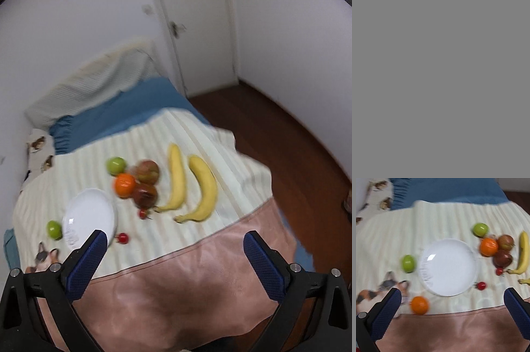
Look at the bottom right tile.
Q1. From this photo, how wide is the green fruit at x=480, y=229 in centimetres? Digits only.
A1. 5.0

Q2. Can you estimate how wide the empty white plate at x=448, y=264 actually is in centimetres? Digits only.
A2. 18.0

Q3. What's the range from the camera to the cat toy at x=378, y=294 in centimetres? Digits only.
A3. 29.4

